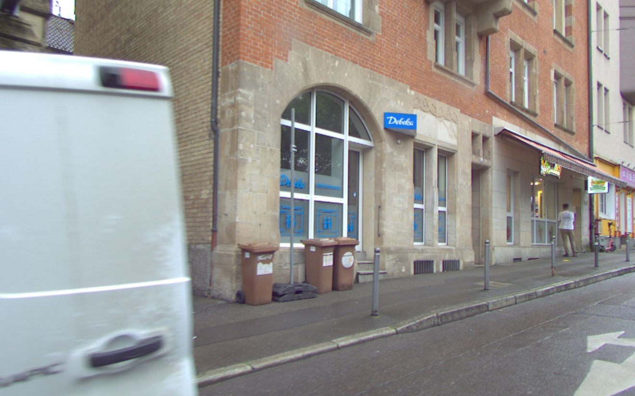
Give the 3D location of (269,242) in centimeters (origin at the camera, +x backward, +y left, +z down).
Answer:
(-720, 73, 66)

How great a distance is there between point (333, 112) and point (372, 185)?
9.29 ft

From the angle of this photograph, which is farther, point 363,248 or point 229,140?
point 363,248

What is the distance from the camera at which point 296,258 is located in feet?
27.4

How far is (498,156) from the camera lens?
14.7 metres

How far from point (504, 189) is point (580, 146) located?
7.32 metres

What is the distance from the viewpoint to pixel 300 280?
840cm

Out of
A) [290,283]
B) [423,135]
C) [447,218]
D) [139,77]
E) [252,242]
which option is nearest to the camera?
[139,77]

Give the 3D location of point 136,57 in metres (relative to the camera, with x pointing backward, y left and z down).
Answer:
(-1.64, 0.63, -0.47)

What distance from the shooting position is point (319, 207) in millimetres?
9319

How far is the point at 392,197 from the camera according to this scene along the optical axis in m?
10.6

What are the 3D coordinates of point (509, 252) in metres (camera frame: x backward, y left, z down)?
(-14.87, -5.70, 1.59)

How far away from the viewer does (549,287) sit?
32.9ft

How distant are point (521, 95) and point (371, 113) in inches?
324

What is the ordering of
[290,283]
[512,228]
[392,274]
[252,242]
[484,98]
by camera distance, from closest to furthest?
[252,242] < [290,283] < [392,274] < [484,98] < [512,228]

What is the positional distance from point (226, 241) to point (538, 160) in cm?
1286

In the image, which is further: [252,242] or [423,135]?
[423,135]

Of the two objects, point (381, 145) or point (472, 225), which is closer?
point (381, 145)

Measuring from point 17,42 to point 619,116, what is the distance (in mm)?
28023

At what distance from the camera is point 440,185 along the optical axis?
12.1m

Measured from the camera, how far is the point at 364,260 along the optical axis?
10049 millimetres

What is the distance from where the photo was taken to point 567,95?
19292 millimetres

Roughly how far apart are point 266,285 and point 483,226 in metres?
9.11
